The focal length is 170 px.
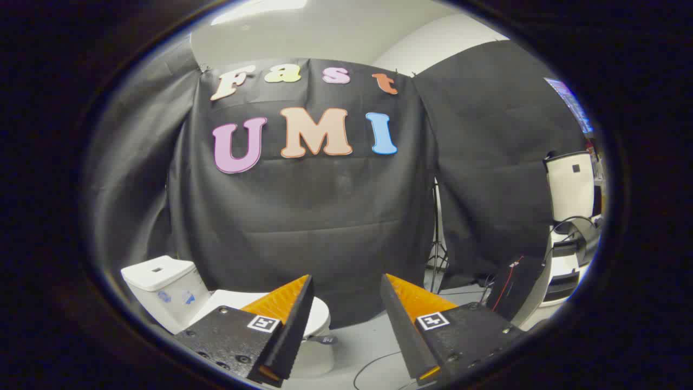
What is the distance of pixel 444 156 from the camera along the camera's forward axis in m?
1.00

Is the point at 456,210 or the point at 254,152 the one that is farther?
the point at 456,210

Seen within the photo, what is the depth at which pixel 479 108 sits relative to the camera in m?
0.79

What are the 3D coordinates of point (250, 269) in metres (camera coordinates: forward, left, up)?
(0.607, 0.441, -0.353)

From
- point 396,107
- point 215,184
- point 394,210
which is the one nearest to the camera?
point 215,184

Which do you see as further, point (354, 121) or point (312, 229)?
point (354, 121)

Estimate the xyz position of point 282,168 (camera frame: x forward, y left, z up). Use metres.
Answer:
(0.723, 0.304, 0.156)

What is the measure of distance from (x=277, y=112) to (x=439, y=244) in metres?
1.38

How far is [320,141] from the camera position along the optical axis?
79.9cm

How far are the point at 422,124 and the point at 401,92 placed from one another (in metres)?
0.39

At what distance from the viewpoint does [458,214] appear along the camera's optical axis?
0.95 m

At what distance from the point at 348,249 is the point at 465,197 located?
759mm

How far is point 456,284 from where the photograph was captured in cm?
87.6

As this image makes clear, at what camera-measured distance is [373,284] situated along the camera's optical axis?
0.79 m

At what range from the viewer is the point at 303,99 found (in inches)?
32.48

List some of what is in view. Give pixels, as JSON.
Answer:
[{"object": "toilet", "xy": [227, 303]}]

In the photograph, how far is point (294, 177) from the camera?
732 millimetres

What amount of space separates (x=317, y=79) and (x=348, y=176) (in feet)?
2.74
